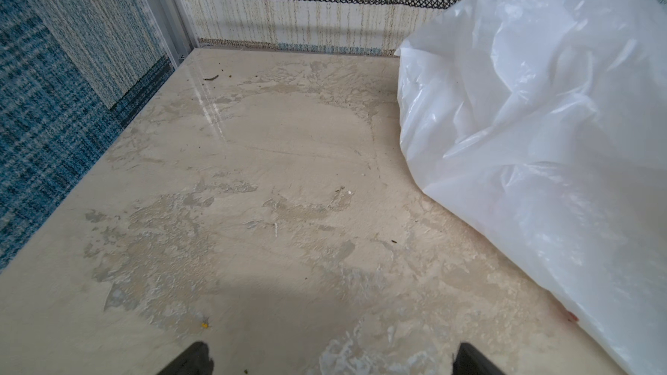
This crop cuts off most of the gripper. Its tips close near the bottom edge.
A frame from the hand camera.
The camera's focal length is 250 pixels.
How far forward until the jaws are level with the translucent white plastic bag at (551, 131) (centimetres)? 8.6
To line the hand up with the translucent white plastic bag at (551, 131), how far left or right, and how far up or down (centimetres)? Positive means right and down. 12.5, -6.2
